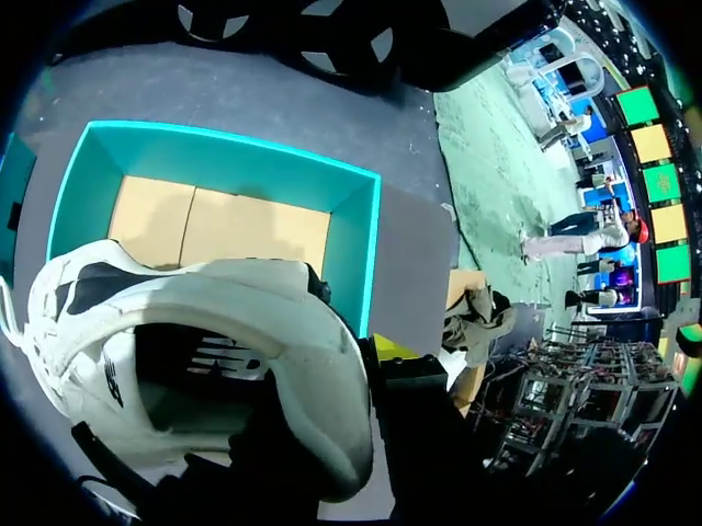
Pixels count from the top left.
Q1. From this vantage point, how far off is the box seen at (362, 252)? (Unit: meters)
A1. 0.236 meters

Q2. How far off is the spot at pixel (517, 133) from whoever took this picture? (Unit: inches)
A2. 102.4 inches

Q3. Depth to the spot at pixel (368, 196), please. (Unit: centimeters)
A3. 24.3 centimeters

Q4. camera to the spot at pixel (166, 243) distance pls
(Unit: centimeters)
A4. 24.1 centimeters

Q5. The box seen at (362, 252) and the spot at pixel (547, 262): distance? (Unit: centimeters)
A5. 359.1 centimeters

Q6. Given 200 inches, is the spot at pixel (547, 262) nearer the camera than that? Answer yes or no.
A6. yes

